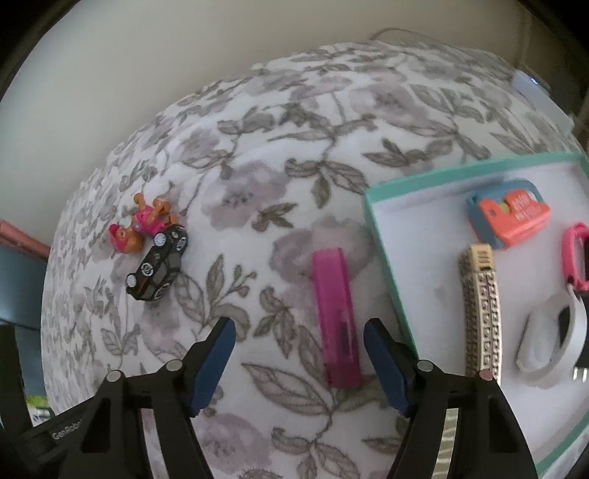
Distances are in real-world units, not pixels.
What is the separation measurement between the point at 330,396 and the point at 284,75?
13.25 inches

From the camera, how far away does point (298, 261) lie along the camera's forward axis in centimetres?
14.4

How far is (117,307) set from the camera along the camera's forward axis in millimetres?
186

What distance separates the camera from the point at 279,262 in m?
0.147

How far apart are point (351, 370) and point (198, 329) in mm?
110

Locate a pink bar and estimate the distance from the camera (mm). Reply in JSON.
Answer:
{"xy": [336, 317], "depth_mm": 120}

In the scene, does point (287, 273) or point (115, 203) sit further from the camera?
point (115, 203)

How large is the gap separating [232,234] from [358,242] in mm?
91

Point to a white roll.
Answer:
(552, 335)

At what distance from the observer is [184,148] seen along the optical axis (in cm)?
22.2

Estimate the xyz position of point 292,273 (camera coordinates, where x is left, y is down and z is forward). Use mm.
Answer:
(4, 9, 142)

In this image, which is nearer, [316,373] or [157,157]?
[316,373]

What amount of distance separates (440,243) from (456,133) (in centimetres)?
11.2

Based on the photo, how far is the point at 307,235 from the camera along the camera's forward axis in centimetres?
14.7

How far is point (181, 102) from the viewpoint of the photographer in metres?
0.288

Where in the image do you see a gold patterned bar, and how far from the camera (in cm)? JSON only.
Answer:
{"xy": [480, 310], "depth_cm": 8.4}

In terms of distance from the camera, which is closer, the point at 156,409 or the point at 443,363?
the point at 156,409

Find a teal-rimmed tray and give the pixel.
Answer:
[385, 257]

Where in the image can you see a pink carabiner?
[574, 254]

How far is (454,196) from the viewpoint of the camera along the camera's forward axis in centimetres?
12.2

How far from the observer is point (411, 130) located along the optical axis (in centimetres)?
14.9

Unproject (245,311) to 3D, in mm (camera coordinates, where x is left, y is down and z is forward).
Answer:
(35, 34, 144)
